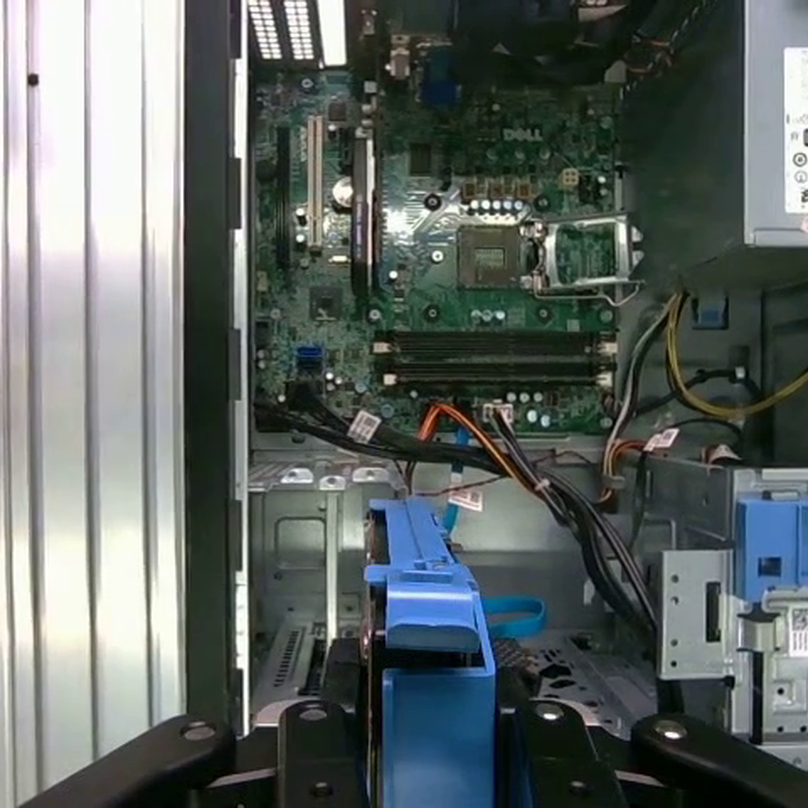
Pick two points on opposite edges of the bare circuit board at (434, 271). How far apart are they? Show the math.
Real size ≈ 20.1 cm
Opposite edges: (427, 399), (444, 103)
Apparent size = √((444 - 427)² + (399 - 103)²) = 296 px
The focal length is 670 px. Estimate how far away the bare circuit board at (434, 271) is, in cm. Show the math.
Distance = focal length · real size / apparent size = 670 · 20.1 / 296 = 45.5 cm
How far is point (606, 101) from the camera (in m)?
0.452
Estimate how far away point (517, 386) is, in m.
0.447
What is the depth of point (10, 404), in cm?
46.5
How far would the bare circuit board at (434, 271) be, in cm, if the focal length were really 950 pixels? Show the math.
Distance = focal length · real size / apparent size = 950 · 20.1 / 296 = 64.5 cm
